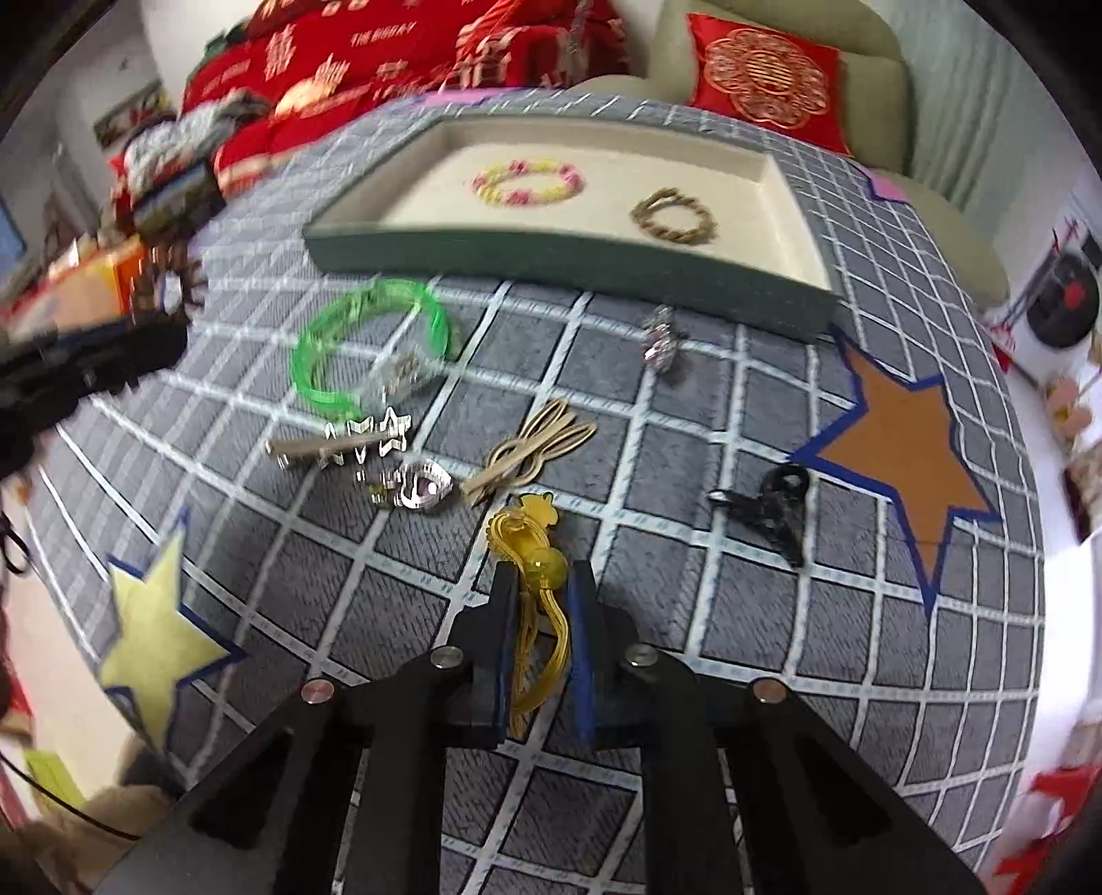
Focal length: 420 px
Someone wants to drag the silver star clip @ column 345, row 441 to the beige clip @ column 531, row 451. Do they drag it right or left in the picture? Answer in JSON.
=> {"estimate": "right"}
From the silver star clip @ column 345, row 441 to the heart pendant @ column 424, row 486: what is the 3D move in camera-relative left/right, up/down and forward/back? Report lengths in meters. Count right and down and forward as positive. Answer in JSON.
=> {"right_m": 0.036, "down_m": 0.017, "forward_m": -0.007}
